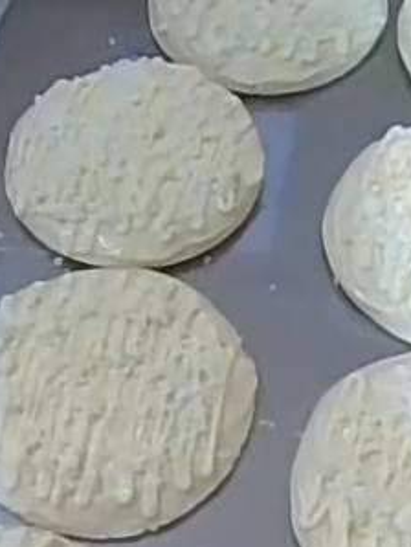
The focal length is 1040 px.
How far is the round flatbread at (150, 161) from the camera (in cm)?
60.9
